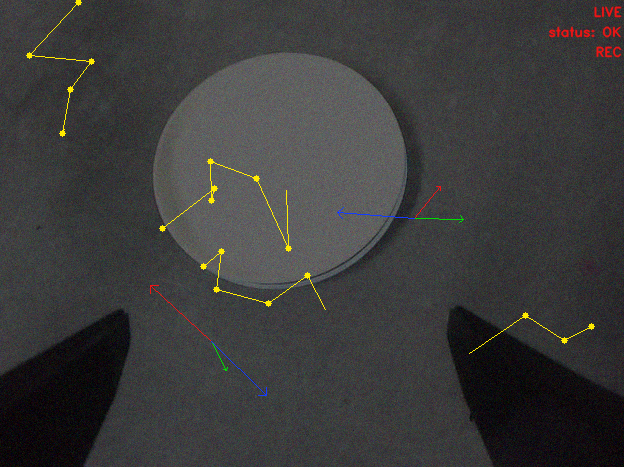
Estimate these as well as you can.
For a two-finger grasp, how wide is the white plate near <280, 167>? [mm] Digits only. 213
